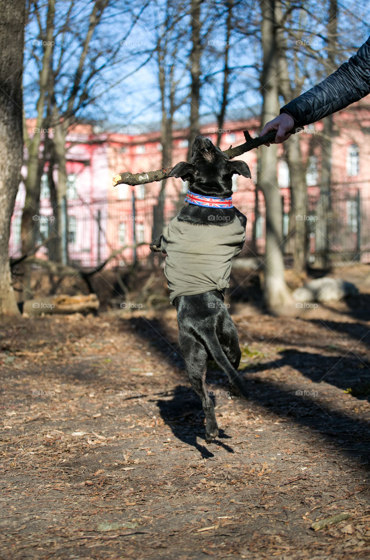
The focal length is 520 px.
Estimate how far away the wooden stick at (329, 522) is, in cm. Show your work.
Endpoints: (310, 528), (349, 513)
Actual span ≈ 20.1 cm
Span in pixels = √((349 - 310)² + (528 - 513)²) = 42 px
Depth = focal length · actual span / span in pixels = 520 · 20.1 / 42 = 248.9 cm
